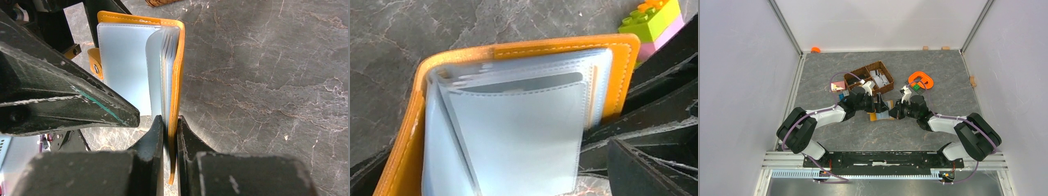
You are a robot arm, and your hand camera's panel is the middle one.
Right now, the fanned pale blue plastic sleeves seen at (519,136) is 0.8 cm from the gripper tips.
